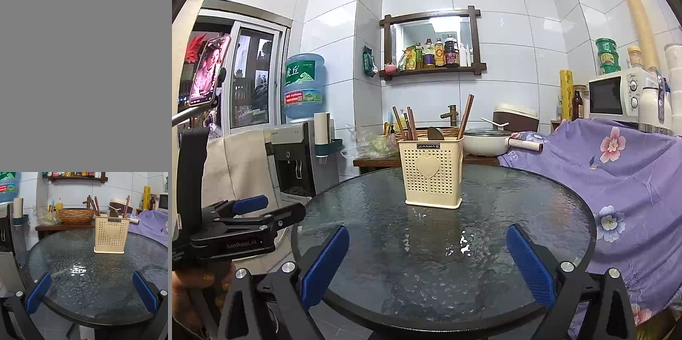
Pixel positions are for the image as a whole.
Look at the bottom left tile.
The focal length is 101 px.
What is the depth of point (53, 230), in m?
0.937
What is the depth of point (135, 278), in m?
0.101
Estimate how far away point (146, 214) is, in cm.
110.7
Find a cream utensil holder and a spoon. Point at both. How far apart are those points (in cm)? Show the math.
Cream utensil holder: pixel (111, 234), depth ≈ 39.8 cm
Spoon: pixel (113, 213), depth ≈ 40.1 cm
Difference in the image plane ≈ 9.1 cm
Depth difference = 40.1 − 39.8 = 0.3 cm
Total distance = √(difference in the image plane² + depth difference²) = √(9.1² + 0.3²) = 9.1 cm
